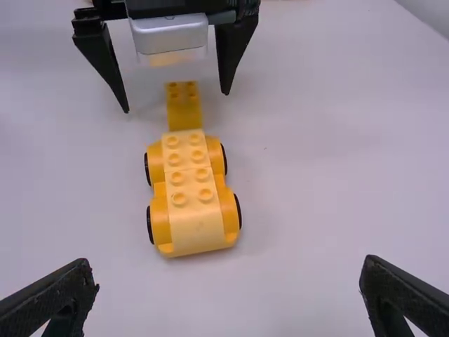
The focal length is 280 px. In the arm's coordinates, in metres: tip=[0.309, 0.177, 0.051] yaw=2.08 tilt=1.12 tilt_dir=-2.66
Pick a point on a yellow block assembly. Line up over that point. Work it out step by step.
Yellow block assembly: pixel (193, 215)
Spot straight below the gripper: (218, 321)
Error right in the picture ~ -0.017 m
Error up in the picture ~ 0.051 m
Picture right, in the arm's axes = (cos(yaw), sin(yaw)) = (cos(2.08), sin(2.08)) = (-0.487, 0.873)
Picture up, in the arm's axes = (-sin(yaw), cos(yaw)) = (-0.873, -0.487)
Move = error right * picture right + error up * picture up = -0.017 * (-0.487, 0.873) + 0.051 * (-0.873, -0.487) = (-0.036, -0.040) m
Goal = tip + move = (0.309, 0.177) + (-0.036, -0.040) = (0.273, 0.137) m
Length of the move = sqrt((-0.036)**2 + (-0.040)**2) = 0.054 m
Already lined up (within 0.02 m)? 0.054 >= 0.02, so no
